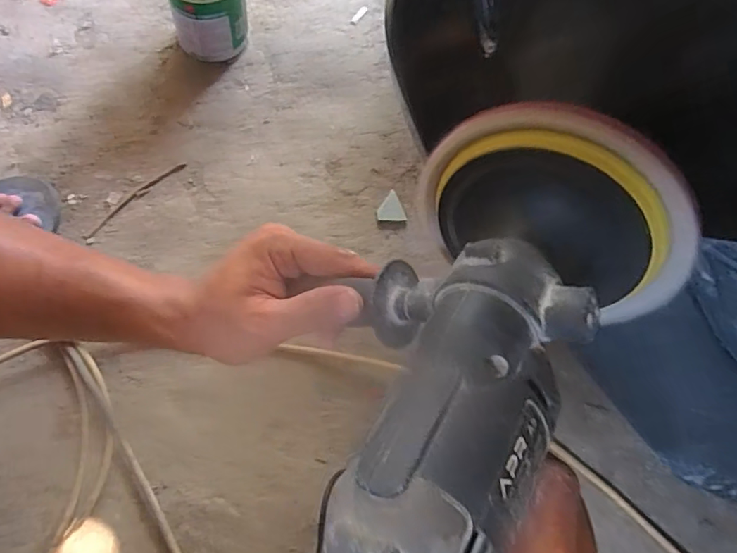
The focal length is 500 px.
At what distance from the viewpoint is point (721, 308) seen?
34.6cm

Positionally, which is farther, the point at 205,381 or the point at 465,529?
the point at 205,381

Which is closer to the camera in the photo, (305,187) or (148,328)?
(148,328)

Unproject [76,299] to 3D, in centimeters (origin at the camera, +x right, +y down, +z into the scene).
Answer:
(-19.4, 1.5, 31.4)

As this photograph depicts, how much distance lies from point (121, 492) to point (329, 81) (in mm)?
596

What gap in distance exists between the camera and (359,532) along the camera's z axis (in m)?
0.181

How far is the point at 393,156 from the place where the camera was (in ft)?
2.325

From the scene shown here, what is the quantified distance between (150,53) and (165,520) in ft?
2.080

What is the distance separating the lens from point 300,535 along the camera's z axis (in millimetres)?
559

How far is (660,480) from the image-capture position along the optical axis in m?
0.673

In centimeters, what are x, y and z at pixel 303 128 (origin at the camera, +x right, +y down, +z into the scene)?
(-9.8, -21.7, 71.2)

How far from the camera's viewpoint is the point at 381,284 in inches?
10.79

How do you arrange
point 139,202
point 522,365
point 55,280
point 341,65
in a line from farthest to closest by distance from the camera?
point 341,65, point 139,202, point 55,280, point 522,365

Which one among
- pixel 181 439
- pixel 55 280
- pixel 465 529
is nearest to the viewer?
pixel 465 529

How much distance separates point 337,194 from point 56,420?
1.460ft

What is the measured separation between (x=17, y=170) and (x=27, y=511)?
17.18 inches

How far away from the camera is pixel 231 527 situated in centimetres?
54.6

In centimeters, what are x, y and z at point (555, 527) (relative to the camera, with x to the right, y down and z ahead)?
(7.6, 10.3, 22.9)

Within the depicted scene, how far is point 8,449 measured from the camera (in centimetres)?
54.3

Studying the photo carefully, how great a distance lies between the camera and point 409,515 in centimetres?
17.9

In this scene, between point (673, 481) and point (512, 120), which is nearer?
point (512, 120)

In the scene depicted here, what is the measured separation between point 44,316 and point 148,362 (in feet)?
0.937

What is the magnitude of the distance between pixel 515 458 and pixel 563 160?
14.0 centimetres
